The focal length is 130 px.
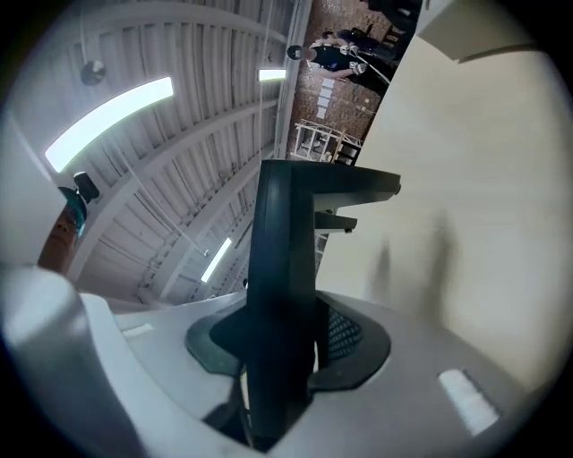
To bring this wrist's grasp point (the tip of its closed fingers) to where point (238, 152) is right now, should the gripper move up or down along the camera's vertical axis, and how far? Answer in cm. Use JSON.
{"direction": "up", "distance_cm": 188.7}

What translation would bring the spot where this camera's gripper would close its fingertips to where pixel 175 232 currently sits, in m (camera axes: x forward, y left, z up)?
(1.965, 2.133, -0.086)

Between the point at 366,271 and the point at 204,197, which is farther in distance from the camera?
the point at 204,197

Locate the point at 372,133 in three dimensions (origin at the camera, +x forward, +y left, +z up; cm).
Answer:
(39.3, -30.5, 33.5)

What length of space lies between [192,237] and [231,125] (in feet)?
7.971

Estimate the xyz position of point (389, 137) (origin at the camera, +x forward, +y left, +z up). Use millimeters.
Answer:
(267, -258, 228)

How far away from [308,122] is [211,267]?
485.4 centimetres

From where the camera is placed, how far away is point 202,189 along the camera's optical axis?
242.8 cm

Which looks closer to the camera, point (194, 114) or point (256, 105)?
point (194, 114)

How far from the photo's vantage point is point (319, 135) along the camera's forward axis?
3522 mm

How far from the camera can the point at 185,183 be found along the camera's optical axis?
1956 millimetres

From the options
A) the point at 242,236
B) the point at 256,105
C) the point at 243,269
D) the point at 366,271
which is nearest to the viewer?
the point at 366,271

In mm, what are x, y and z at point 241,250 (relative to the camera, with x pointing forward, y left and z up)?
(4978, 1867, -977)

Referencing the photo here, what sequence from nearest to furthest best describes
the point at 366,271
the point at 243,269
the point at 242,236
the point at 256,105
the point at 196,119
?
the point at 366,271, the point at 196,119, the point at 256,105, the point at 242,236, the point at 243,269

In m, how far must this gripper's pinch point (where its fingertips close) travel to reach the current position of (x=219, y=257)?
3.332

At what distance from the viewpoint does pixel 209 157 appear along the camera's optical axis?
2233mm

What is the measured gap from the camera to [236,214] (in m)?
4.320

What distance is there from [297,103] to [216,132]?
2.752 metres

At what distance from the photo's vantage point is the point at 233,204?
3.867m

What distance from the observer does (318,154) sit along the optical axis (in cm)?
410.3

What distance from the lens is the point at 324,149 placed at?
12.042ft

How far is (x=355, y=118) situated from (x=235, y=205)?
4432 millimetres

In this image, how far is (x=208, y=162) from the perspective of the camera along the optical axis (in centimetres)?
226.1

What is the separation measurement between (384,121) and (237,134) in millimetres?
3353

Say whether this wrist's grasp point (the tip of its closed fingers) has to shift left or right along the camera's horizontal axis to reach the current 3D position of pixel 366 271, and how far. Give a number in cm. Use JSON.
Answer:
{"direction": "right", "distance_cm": 14.5}

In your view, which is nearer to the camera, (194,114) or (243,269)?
(194,114)

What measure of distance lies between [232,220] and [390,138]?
4492mm
